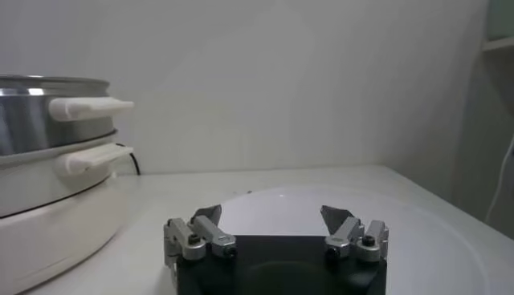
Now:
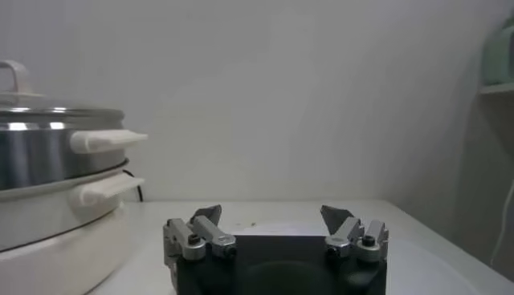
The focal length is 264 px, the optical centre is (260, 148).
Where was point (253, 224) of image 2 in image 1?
[249, 192]
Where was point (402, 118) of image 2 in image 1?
[401, 80]
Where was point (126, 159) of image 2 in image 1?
[115, 129]
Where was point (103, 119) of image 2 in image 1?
[84, 85]
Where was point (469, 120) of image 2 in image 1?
[470, 80]
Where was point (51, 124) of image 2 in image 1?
[30, 90]
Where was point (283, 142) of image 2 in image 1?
[279, 110]
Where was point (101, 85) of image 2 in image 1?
[87, 57]
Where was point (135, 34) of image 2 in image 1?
out of view
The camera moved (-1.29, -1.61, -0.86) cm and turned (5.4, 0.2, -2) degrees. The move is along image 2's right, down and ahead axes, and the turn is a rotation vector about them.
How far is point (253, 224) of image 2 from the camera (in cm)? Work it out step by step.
Same point in image 1: (249, 192)
Lens distortion: small
With the camera's turn undone = (249, 192) rotated by (-5.4, -0.2, 2) degrees = (246, 218)
Shift in x = 246 - 253 = -7 px, too small to triangulate
Depth by eye ≈ 53.6 cm
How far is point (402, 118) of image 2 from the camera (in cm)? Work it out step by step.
Same point in image 1: (401, 80)
Lens distortion: small
With the camera's turn undone = (401, 80) rotated by (-5.4, -0.2, 2) degrees = (399, 111)
Shift in y = 111 - 118 = -7 px, too small to triangulate
Depth by eye ≈ 65.3 cm
